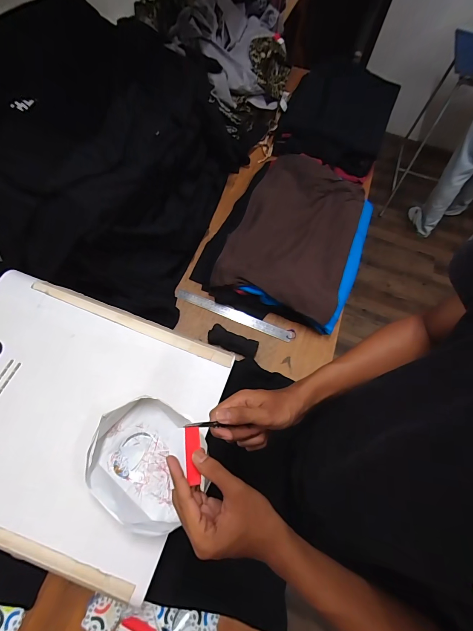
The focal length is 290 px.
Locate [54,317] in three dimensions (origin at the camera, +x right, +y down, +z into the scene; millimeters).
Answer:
(-351, 5, 567)

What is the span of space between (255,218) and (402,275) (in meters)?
1.427

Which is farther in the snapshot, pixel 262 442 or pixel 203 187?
pixel 203 187

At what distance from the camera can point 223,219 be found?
0.915 metres

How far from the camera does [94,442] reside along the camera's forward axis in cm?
44.7

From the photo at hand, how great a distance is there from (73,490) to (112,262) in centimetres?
44.4

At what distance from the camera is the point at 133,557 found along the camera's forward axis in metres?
0.439

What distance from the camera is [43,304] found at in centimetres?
57.5

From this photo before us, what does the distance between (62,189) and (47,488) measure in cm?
50.9

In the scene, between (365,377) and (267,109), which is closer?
(365,377)

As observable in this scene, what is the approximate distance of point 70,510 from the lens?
453 mm

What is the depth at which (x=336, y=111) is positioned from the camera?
1.159 meters

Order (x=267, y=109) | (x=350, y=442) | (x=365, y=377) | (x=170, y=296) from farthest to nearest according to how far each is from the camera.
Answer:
1. (x=267, y=109)
2. (x=170, y=296)
3. (x=365, y=377)
4. (x=350, y=442)

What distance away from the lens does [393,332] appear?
17.33 inches

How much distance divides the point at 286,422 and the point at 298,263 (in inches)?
20.32

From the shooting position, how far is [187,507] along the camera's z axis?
30.9cm

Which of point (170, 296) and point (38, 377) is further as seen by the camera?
point (170, 296)

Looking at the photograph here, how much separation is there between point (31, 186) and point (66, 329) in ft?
0.893

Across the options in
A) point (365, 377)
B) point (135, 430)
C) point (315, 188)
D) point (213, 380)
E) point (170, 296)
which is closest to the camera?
point (365, 377)

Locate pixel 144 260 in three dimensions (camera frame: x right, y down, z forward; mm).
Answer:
(-217, -130, 691)

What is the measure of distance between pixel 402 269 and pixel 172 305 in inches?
65.94

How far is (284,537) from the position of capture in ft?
1.023

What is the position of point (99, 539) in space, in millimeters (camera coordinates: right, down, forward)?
(-206, 337, 443)
